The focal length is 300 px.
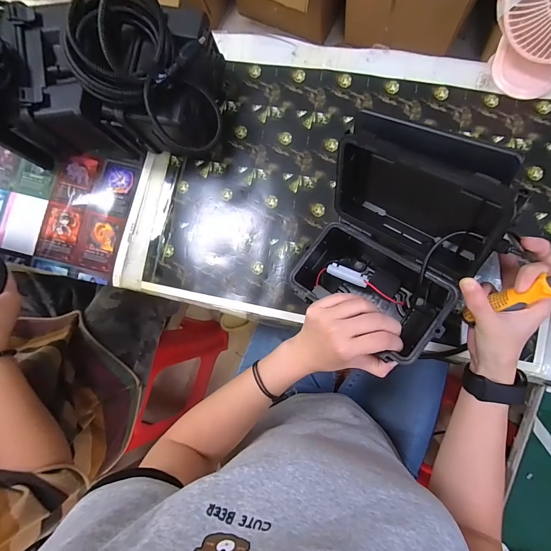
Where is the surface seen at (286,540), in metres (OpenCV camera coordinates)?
(0.008, 0.174, 0.193)

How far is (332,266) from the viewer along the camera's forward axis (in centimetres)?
40.3

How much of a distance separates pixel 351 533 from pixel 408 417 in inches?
15.60

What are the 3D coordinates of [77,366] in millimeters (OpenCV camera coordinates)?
(-364, 172, 604)

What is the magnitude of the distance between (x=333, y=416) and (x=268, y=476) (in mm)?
220

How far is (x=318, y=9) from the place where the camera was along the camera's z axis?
44.02 inches

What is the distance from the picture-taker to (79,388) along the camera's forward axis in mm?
591

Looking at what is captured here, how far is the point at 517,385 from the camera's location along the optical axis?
300 mm

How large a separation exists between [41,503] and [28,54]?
55.4 cm

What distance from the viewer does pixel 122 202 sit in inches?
20.32

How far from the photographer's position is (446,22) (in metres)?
0.980

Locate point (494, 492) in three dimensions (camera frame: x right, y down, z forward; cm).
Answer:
(24.2, 24.0, 30.2)

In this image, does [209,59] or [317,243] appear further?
[209,59]

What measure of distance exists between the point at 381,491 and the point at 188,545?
0.498 feet

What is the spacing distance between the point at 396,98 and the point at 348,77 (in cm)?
8.0

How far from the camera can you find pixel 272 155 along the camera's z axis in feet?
1.581

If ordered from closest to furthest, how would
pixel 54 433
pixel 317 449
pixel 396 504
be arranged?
pixel 396 504 → pixel 317 449 → pixel 54 433

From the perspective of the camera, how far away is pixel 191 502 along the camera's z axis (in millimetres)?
218

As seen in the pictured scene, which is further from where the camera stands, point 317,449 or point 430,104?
point 430,104

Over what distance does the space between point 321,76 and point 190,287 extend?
1.257ft

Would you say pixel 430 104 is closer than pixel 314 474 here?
No

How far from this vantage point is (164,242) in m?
0.496

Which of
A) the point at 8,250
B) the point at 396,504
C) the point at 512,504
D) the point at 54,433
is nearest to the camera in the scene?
the point at 396,504
